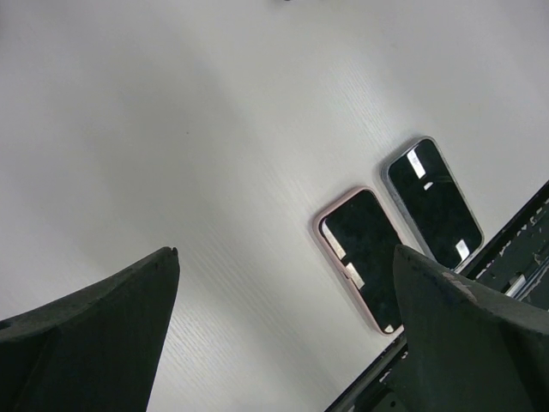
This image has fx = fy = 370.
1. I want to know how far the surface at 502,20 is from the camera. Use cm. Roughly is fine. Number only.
44
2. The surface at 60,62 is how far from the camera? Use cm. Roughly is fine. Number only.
30
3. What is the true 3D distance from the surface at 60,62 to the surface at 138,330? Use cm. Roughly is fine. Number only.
27
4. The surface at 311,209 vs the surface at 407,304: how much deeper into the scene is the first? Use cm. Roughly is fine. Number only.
24
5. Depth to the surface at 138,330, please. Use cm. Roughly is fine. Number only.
11
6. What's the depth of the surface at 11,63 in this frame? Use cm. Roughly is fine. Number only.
29
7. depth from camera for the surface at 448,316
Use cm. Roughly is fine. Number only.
9
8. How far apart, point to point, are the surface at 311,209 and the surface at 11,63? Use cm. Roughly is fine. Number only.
27
